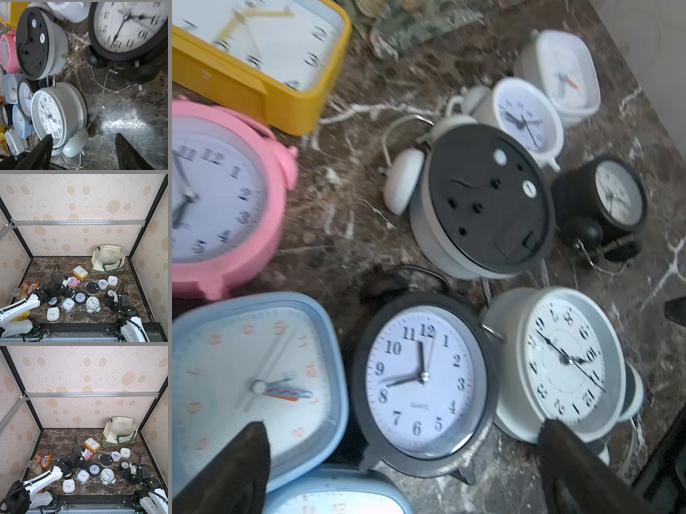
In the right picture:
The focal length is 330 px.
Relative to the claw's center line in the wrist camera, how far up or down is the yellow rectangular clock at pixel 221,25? Up by 0.117 metres.
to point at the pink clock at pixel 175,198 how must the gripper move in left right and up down Left by 0.133 metres / up by 0.028 metres.
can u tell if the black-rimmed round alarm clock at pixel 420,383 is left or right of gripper Right.
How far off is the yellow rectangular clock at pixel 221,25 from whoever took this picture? 0.231 metres.
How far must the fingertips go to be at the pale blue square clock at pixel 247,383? 0.118 metres.
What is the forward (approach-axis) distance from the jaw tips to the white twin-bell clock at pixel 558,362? 0.130 metres.
